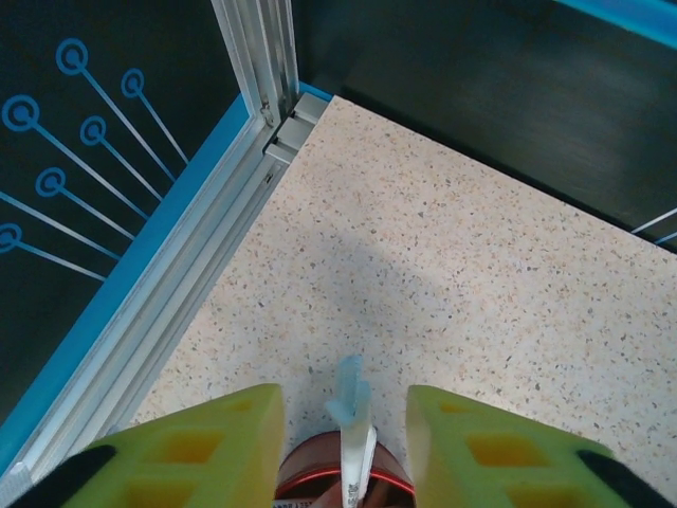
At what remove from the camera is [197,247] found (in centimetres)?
32.2

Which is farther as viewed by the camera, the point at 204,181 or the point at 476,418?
the point at 204,181

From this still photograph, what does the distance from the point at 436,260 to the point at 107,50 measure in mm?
243

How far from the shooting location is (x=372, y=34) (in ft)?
0.91

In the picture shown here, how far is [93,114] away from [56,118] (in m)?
0.02

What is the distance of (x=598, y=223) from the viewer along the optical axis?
31.7cm

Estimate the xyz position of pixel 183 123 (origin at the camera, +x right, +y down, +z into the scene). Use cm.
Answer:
(-11.5, -9.6, 30.4)

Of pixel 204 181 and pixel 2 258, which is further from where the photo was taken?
pixel 204 181

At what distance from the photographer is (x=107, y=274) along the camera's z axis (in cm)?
30.5

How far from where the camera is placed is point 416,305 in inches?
11.69

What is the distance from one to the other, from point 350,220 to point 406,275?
2.33 inches

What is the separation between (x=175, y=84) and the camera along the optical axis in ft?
0.91

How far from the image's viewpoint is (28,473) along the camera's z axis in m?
0.28

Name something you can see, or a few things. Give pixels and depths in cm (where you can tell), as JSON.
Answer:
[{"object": "paper-wrapped straw", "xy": [352, 415]}, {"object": "frame post", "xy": [259, 62], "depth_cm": 32.2}, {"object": "red cup", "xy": [334, 477]}]

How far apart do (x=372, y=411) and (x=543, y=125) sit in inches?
8.81

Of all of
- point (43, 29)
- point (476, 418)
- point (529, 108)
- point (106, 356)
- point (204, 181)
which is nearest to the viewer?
point (476, 418)

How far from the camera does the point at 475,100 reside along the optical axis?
0.928ft

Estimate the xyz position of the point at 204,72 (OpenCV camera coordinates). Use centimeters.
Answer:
(-9.7, -13.1, 29.7)
